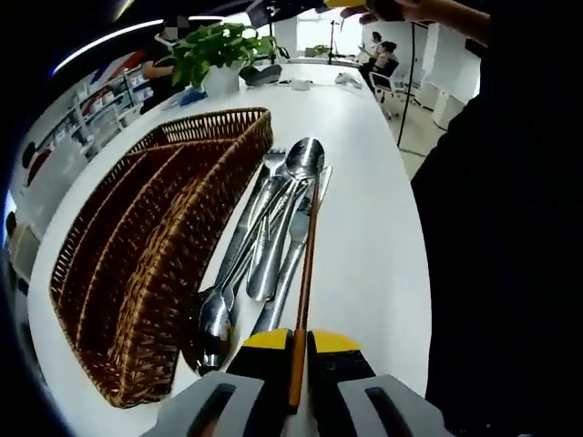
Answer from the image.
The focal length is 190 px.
### Distance of the spot at x=271, y=254 from the lens in centimetres? Just the number.
15.0

### Distance of the spot at x=372, y=81 from the lens in centimetres? Just the number.
180.1

### Distance of the spot at x=250, y=160 from the lens in centimetres? Just the number.
19.6

### Distance of the spot at x=158, y=131 from the lens in centimetres? Just the number.
24.9

### Distance of the spot at x=408, y=330 from the lens in centimetres? Just the number.
11.5

### Distance of the spot at x=268, y=89 from the lens in centimetres? Just the number.
47.9

### What is the distance between the camera and the spot at x=308, y=149 in centimetres? Just the number.
20.0

### How far is the spot at x=268, y=89 away from the spot at x=308, y=149 in centimetres? Just the number.
48.4

